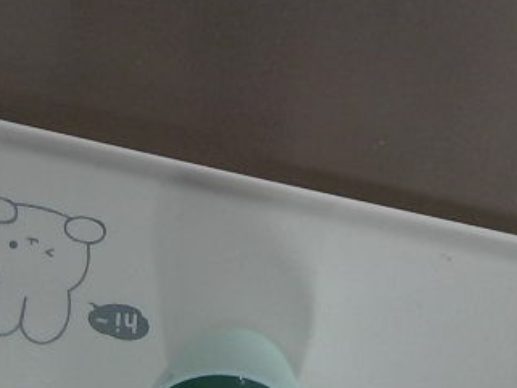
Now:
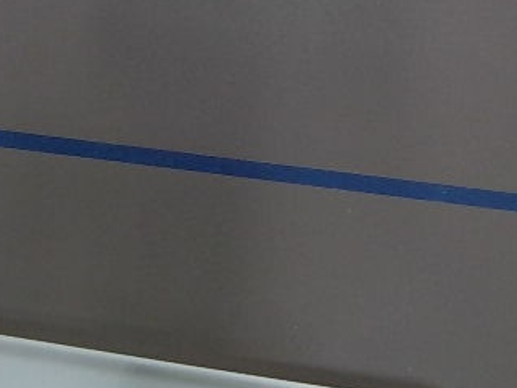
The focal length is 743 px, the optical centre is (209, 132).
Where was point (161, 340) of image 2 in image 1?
[215, 145]
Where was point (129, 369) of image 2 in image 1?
[173, 177]
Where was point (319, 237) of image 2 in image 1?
[425, 31]
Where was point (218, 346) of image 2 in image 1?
[284, 158]
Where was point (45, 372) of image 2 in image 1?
[70, 174]
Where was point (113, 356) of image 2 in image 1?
[155, 160]
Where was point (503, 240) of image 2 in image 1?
out of view
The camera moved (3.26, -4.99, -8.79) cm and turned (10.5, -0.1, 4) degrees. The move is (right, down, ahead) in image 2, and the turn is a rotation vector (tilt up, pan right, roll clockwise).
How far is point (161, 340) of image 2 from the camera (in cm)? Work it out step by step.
Same point in image 1: (215, 145)
Lens distortion: small
With the camera's turn undone = (215, 145) rotated by (-10.5, 0.1, -4) degrees = (222, 283)
Shift in x = 222 − 161 = 61 px
Pixels from centre = 222 − 209 = 13 px
Depth = (focal length × move right − pixels from centre × move ahead) / shift = (743 × 3.26 − 13 × (-8.79)) / 61 = (2422.18 − (-114.27)) / 61 = 2536.45 / 61 = 41.6 cm
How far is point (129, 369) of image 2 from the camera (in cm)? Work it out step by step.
Same point in image 1: (173, 177)
Lens distortion: small
With the camera's turn undone = (173, 177) rotated by (-10.5, 0.1, -4) degrees = (181, 319)
Shift in x = 181 − 129 = 52 px
Pixels from centre = 181 − 209 = -28 px
Depth = (focal length × move right − pixels from centre × move ahead) / shift = (743 × 3.26 − (-28) × (-8.79)) / 52 = (2422.18 − 246.12) / 52 = 2176.06 / 52 = 41.8 cm
